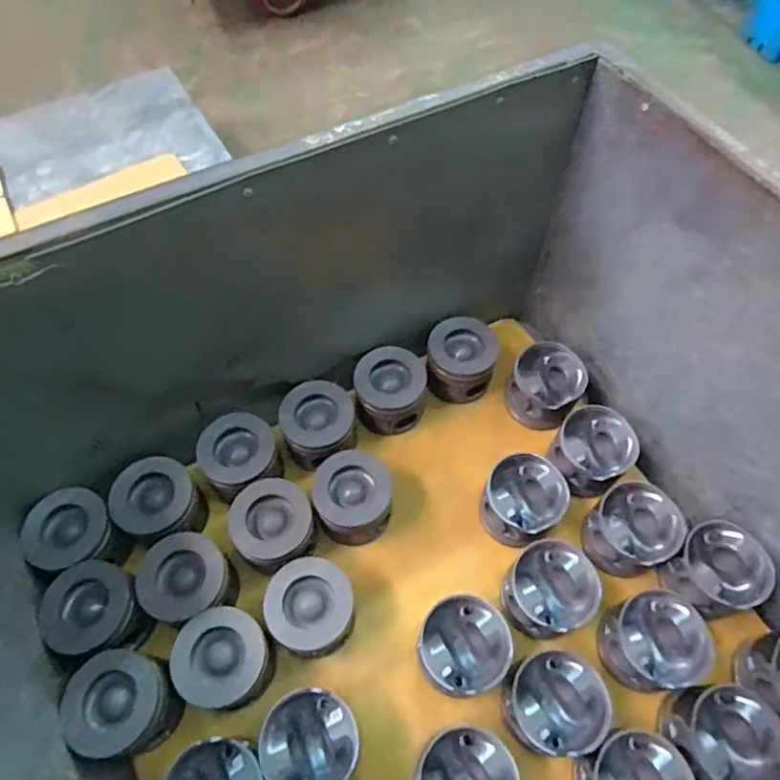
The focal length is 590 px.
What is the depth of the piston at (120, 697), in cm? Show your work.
Opposite edges: (59, 704), (182, 704)
Actual size ≈ 12.0 cm
Apparent size = 182 − 59 = 123 px
Depth = focal length × actual size ÷ apparent size = 590 × 12.0 ÷ 123 = 57.6 cm
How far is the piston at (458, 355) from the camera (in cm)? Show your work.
Opposite edges: (463, 316), (463, 403)
Actual size ≈ 11.3 cm
Apparent size = 403 − 316 = 87 px
Depth = focal length × actual size ÷ apparent size = 590 × 11.3 ÷ 87 = 76.6 cm
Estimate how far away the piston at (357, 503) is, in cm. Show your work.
Opposite edges: (351, 449), (351, 545)
Actual size ≈ 11.2 cm
Apparent size = 545 − 449 = 96 px
Depth = focal length × actual size ÷ apparent size = 590 × 11.2 ÷ 96 = 68.8 cm
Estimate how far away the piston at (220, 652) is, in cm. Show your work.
Opposite edges: (221, 606), (221, 711)
Actual size ≈ 10.7 cm
Apparent size = 711 − 606 = 105 px
Depth = focal length × actual size ÷ apparent size = 590 × 10.7 ÷ 105 = 60.1 cm
